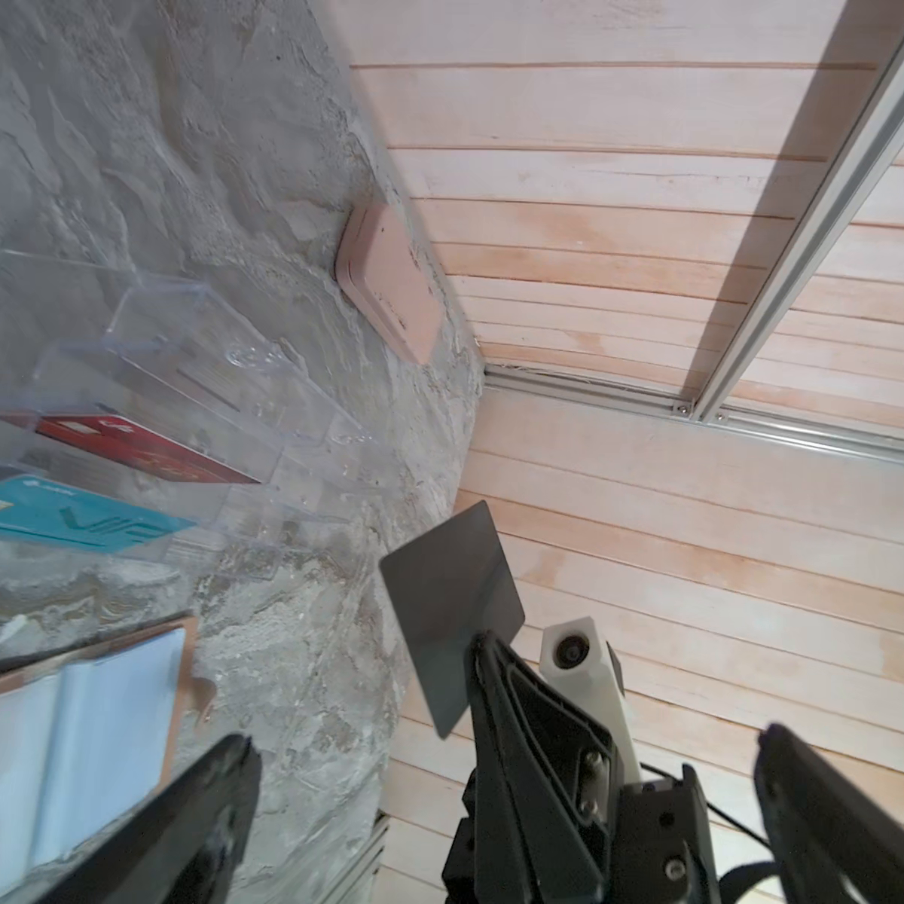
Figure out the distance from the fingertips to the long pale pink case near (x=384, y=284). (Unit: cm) 39.0
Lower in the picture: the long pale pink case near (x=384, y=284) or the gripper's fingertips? the gripper's fingertips
